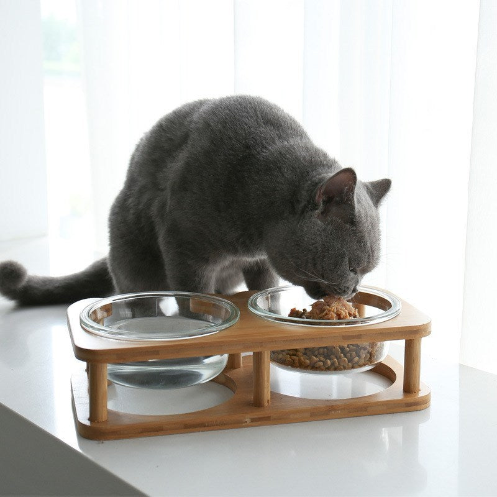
Input: Is point column 291, row 132 farther from the camera than the glass bowl with food at column 327, row 315, or is it the other way around?
Output: point column 291, row 132
Input: Guess how far the double bowl feeder is from the lens. Use inches. Just the number.
Output: 34.7
Input: I'd like to know the distance between the glass bowl at column 161, row 327 and the glass bowl with food at column 327, row 315. Use inches. Just the number.
Output: 5.9
Input: What's the length of the vector from the double bowl feeder at column 218, row 358 to point column 476, row 416? Use inches. Just the number.
Output: 9.1
